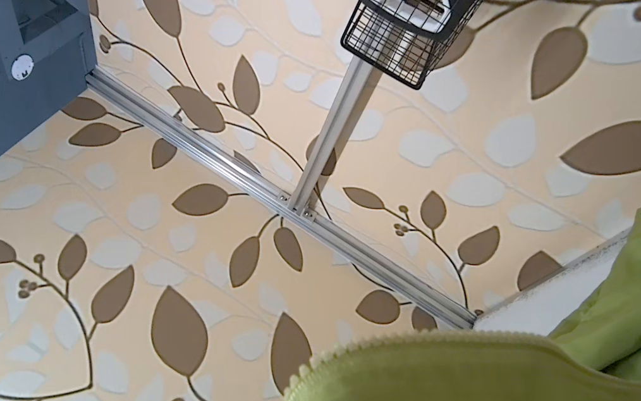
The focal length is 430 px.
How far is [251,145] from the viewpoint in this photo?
2.805 feet

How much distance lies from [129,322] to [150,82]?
0.46 metres

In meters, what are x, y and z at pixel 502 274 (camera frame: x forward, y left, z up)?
(0.777, -0.320, -0.127)

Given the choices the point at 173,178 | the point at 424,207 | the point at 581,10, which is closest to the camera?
the point at 581,10

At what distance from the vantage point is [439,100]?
62.5 centimetres

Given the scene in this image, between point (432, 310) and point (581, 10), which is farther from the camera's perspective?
point (432, 310)

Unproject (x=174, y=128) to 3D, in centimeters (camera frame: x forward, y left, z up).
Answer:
(90.6, 31.4, 14.1)

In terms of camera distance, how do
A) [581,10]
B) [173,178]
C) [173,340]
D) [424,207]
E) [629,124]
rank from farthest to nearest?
[173,178]
[424,207]
[173,340]
[629,124]
[581,10]

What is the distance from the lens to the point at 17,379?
586mm

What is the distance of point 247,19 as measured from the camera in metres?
0.68

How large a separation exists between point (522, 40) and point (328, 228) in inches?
18.73

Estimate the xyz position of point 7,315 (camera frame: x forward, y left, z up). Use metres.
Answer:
(0.628, 0.506, -0.174)

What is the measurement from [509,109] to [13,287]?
795mm

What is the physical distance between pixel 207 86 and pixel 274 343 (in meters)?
0.47

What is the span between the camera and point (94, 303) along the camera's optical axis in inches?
26.91

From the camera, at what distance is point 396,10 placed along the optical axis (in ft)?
1.33

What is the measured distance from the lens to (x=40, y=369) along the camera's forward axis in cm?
60.5

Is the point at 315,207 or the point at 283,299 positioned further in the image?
the point at 315,207

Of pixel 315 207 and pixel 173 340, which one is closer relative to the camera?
pixel 173 340

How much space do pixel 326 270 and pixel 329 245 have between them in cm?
5.6

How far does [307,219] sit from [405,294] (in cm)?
25.2

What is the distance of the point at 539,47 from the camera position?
0.53 m

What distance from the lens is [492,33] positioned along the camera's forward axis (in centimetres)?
54.4
